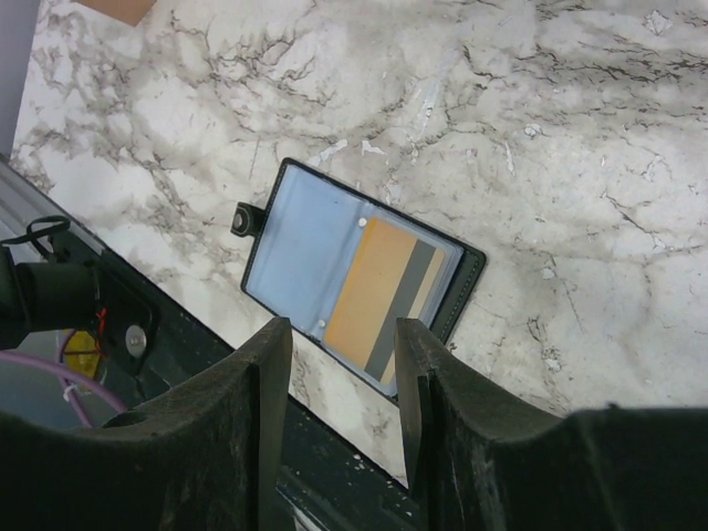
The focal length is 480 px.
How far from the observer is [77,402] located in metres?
0.489

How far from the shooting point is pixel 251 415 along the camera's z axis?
0.094 m

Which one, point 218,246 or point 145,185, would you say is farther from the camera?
point 145,185

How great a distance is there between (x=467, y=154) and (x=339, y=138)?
3.52 inches

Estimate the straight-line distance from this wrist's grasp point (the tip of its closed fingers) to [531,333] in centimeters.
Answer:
13.4

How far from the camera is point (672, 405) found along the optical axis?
209 mm

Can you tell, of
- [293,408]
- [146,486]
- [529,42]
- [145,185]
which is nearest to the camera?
[146,486]

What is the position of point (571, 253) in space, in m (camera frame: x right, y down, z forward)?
(0.107, -0.006, 0.233)

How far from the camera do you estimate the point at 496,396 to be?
0.083 metres

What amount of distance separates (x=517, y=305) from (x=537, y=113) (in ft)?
0.325

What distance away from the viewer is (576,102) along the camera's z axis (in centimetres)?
23.1

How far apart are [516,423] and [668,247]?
0.186 meters

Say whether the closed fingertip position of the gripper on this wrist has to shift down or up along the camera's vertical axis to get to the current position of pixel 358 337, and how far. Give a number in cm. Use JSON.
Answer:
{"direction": "down", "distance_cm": 2.4}

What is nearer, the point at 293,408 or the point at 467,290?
the point at 467,290

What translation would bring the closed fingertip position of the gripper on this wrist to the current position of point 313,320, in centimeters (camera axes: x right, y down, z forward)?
(-2.3, 1.6, 16.1)

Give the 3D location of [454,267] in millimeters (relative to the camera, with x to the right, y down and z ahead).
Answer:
(54, 1, 256)

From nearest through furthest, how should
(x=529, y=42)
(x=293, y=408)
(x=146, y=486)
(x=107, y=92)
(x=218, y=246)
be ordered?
(x=146, y=486)
(x=529, y=42)
(x=293, y=408)
(x=218, y=246)
(x=107, y=92)

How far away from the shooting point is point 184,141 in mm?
400

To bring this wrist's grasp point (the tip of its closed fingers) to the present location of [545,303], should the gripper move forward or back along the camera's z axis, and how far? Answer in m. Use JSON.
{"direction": "forward", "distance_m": 0.090}

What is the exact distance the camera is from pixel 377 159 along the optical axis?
29.5cm

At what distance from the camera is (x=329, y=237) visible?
11.84 inches

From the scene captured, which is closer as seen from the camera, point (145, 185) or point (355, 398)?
point (355, 398)

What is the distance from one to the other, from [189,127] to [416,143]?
0.211 metres

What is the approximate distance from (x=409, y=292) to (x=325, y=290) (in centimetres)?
5.9

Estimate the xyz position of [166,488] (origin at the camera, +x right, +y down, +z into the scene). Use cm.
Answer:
(-2.1, 2.5, 5.4)

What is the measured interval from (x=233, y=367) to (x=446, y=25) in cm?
24.3

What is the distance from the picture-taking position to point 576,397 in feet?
0.760
